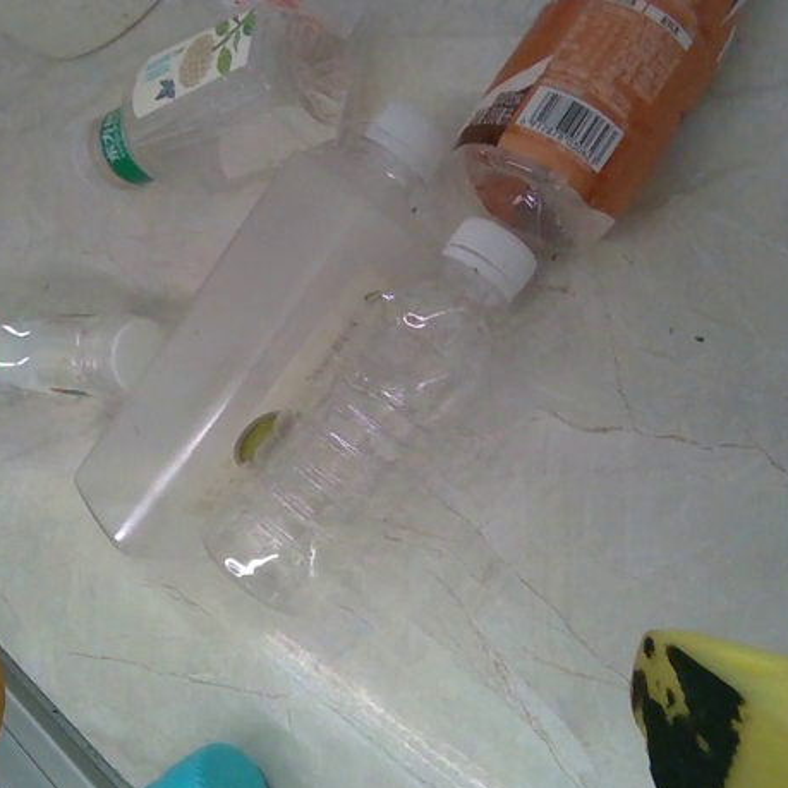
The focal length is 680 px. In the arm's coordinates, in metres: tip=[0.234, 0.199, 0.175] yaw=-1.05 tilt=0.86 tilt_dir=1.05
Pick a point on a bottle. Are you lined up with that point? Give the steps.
Bottle: pixel (333, 218)
Where the gripper would land if it went straight down: (557, 617)
Offset right in the picture ≈ -0.053 m
Offset up in the picture ≈ 0.141 m
Picture right, in the arm's axes = (cos(yaw), sin(yaw)) = (cos(-1.05), sin(-1.05)) = (0.498, -0.867)
Picture up, in the arm's axes = (-sin(yaw), cos(yaw)) = (0.867, 0.498)
Move = offset right * picture right + offset up * picture up = -0.053 * (0.498, -0.867) + 0.141 * (0.867, 0.498) = (0.096, 0.116) m
Target = tip + move = (0.234, 0.199) + (0.096, 0.116) = (0.330, 0.315) m
Length of the move = sqrt(0.096^2 + 0.116^2) = 0.151 m
Lined up (within 0.02 m)? 0.151 >= 0.02, so no
